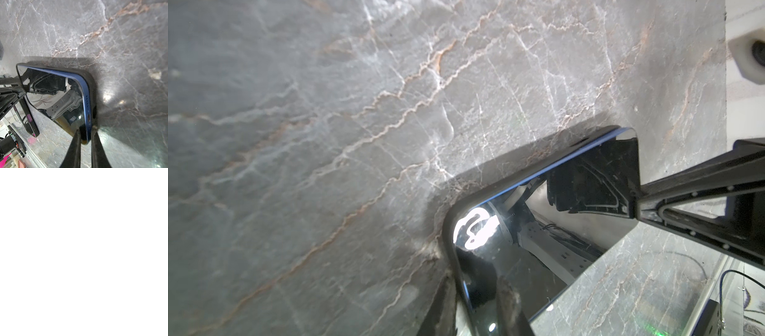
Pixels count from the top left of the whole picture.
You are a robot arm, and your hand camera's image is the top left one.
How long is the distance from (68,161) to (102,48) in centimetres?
7.5

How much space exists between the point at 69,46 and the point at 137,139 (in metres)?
0.096

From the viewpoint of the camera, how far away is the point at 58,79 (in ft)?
0.318

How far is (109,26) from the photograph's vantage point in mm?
62

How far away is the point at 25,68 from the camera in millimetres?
141

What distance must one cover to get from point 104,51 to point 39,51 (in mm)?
92

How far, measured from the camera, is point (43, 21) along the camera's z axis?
0.100 m

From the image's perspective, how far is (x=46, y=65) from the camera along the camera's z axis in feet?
0.408

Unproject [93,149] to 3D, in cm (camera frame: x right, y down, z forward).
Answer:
(0.7, 4.5, 7.1)

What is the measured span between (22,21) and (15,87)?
0.307 ft

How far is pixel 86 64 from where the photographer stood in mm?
85

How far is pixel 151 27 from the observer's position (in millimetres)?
50

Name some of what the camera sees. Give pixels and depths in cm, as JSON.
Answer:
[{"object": "purple button", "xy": [30, 117], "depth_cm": 23.1}, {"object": "black phone case", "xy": [93, 87], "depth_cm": 8.7}]

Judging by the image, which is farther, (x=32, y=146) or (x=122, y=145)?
(x=32, y=146)

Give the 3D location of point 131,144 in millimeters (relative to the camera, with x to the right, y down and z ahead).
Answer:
(41, 49, 84)

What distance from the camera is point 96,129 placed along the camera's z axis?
103 mm

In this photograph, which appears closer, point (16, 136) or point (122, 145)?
point (122, 145)
